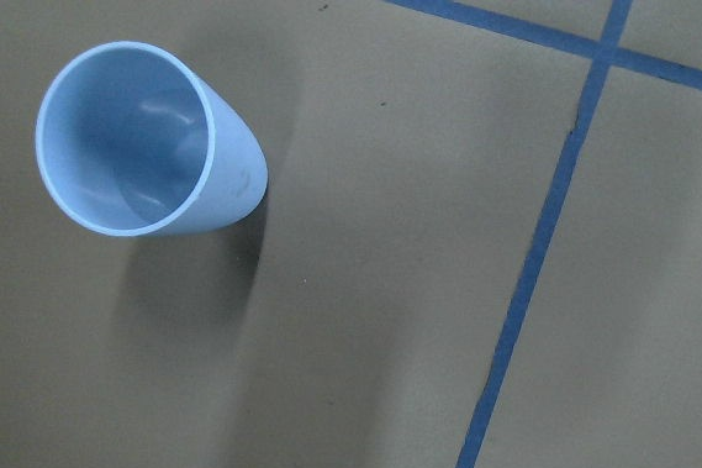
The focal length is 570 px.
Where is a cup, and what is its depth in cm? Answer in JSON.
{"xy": [143, 153], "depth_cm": 30.5}
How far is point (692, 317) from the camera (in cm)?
31.5
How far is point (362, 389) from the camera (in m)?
0.336
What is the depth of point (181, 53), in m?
0.335
